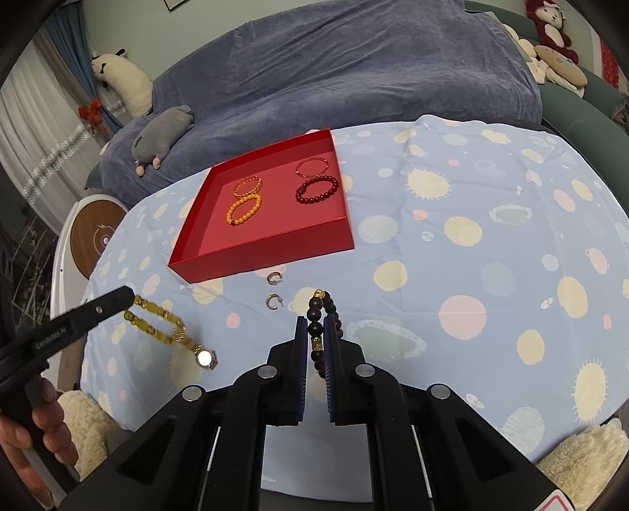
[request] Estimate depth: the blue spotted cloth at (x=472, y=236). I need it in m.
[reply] 0.235
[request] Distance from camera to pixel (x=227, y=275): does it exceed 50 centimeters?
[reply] no
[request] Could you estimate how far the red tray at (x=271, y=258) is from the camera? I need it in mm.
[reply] 280
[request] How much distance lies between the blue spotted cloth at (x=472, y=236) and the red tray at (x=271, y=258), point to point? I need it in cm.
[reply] 23.4
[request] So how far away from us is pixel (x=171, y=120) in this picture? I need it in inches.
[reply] 38.9
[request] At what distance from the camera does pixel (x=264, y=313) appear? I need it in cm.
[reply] 25.8
